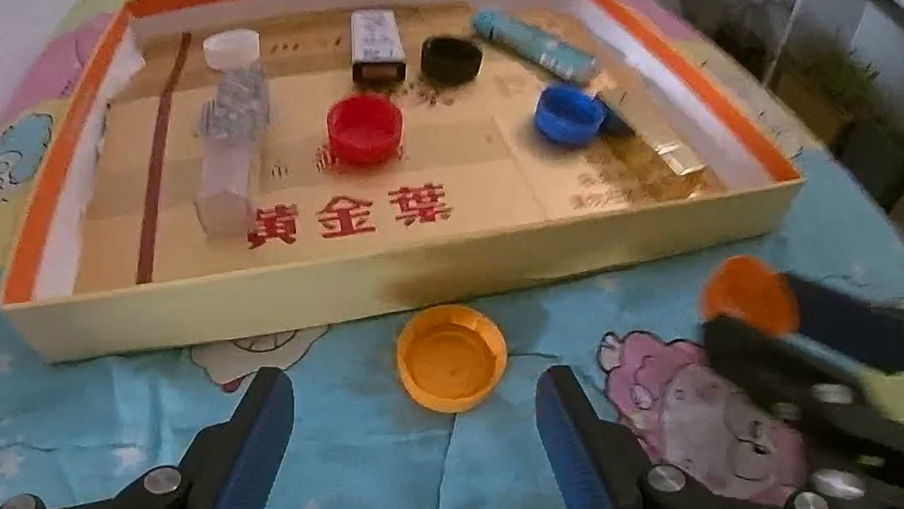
**Question:** Dragging a cursor across the photo from the right edge to the left edge, which would it pass first, the white cap at (232, 47) or the teal tube?
**Answer:** the teal tube

**Question:** Taking the top-left corner as the origin, which would have the minimum y pixel coordinate, the teal tube or the lighter orange cap at (450, 358)?
**Answer:** the teal tube

**Question:** Is it true that the white cap at (232, 47) is closer to the camera than the lighter orange cap at (450, 358)?
**Answer:** no

**Question:** Suppose the lens is sharp at the distance of the teal tube. Is the lighter orange cap at (450, 358) blurry from being behind the focus or in front of the focus?
**Answer:** in front of the focus

**Question:** From the camera's view, does putting your hand on the right side of the white cap at (232, 47) and pushing move the white cap at (232, 47) toward the lighter orange cap at (450, 358)?
**Answer:** no

**Question:** In top-left-origin pixel coordinates, would checking whether the y of the teal tube exceeds the y of the lighter orange cap at (450, 358) return true?
**Answer:** no

